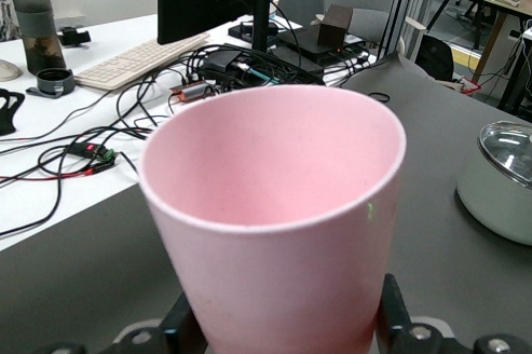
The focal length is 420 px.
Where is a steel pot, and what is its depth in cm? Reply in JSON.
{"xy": [529, 182], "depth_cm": 69.7}
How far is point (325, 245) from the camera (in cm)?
9.0
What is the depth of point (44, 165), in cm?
75.0
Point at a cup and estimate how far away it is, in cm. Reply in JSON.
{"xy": [270, 182], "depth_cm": 15.8}
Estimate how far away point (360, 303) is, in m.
0.112
